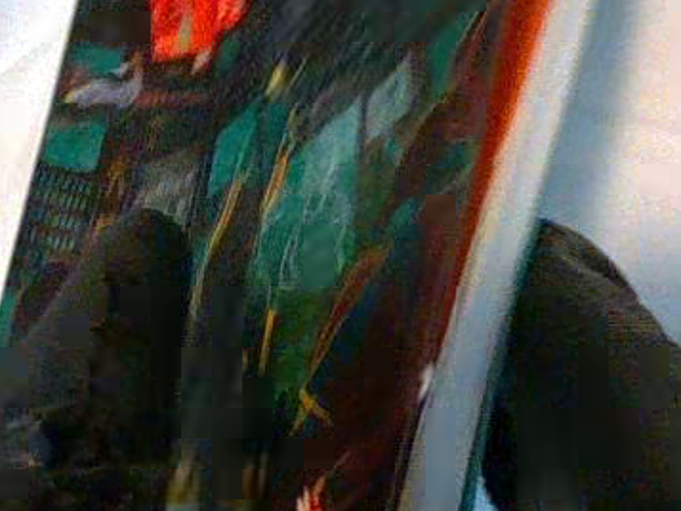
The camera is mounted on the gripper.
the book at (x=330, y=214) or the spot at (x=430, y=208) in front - The spot at (x=430, y=208)
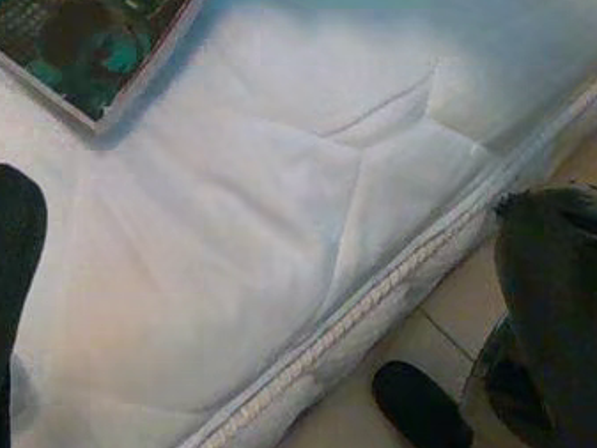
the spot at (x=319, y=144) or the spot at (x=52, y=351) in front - The spot at (x=52, y=351)
